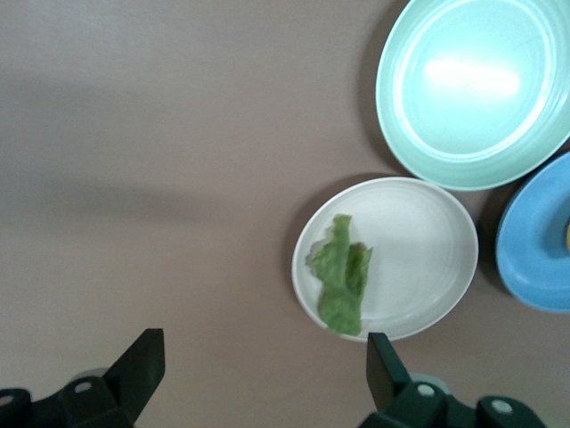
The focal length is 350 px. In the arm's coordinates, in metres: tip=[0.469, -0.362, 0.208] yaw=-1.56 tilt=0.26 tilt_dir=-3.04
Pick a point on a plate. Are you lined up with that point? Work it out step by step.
Plate: at (419, 229)
Spot straight below the gripper: (272, 207)
Offset right in the image ~ 0.159 m
Offset up in the image ~ -0.028 m
Image right, in the arm's axes = (cos(yaw), sin(yaw)) = (cos(-1.56), sin(-1.56)) = (0.011, -1.000)
Image up, in the arm's axes = (-sin(yaw), cos(yaw)) = (1.000, 0.011)
Move = offset right * image right + offset up * image up = 0.159 * (0.011, -1.000) + (-0.028) * (1.000, 0.011) = (-0.026, -0.159) m
New position = tip + move = (0.469, -0.362) + (-0.026, -0.159) = (0.443, -0.521) m
Length of the move = sqrt((-0.026)**2 + (-0.159)**2) = 0.161 m
Lined up (within 0.02 m)? 0.161 >= 0.02, so no
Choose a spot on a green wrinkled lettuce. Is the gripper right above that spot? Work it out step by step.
Green wrinkled lettuce: at (341, 263)
Spot straight below the gripper: (272, 207)
Offset right in the image ~ 0.069 m
Offset up in the image ~ -0.050 m
Image right, in the arm's axes = (cos(yaw), sin(yaw)) = (cos(-1.56), sin(-1.56)) = (0.011, -1.000)
Image up, in the arm's axes = (-sin(yaw), cos(yaw)) = (1.000, 0.011)
Move = offset right * image right + offset up * image up = 0.069 * (0.011, -1.000) + (-0.050) * (1.000, 0.011) = (-0.049, -0.070) m
New position = tip + move = (0.469, -0.362) + (-0.049, -0.070) = (0.420, -0.432) m
Length of the move = sqrt((-0.049)**2 + (-0.070)**2) = 0.085 m
Lined up (within 0.02 m)? 0.085 >= 0.02, so no
